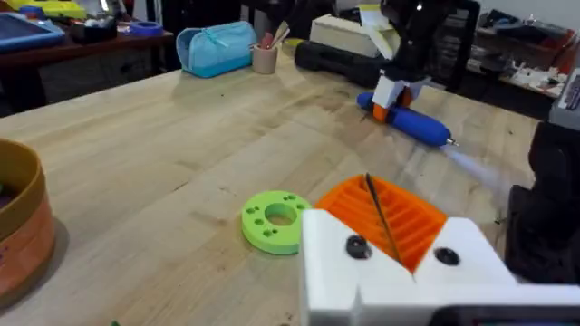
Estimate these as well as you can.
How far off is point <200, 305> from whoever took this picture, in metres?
0.294m
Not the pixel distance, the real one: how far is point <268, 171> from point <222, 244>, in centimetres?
14.9cm
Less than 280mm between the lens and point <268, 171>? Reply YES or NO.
NO
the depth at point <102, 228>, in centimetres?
35.1cm
